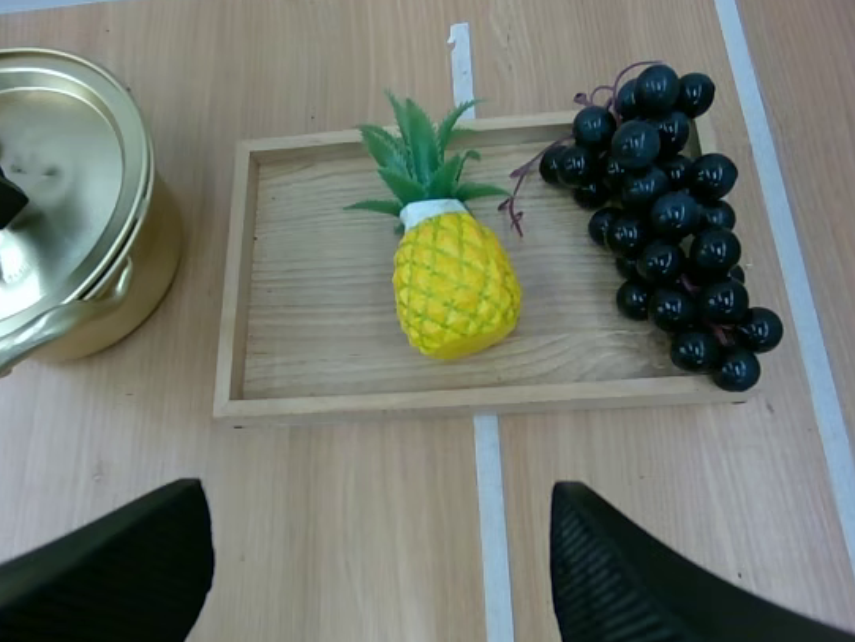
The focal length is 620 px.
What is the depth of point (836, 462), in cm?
28.7
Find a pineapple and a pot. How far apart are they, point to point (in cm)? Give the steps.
Pineapple: at (455, 282), depth ≈ 26.3 cm
Pot: at (56, 285), depth ≈ 27.5 cm
Difference across the image ≈ 18.1 cm
Depth difference = 27.5 - 26.3 = 1.2 cm
Distance = sqrt(difference across the image^2 + depth difference^2) = sqrt(18.1^2 + 1.2^2) = 18.1 cm
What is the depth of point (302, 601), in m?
0.29
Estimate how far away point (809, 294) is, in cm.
31.2
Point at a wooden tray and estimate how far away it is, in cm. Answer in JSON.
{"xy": [315, 348], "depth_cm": 32.2}
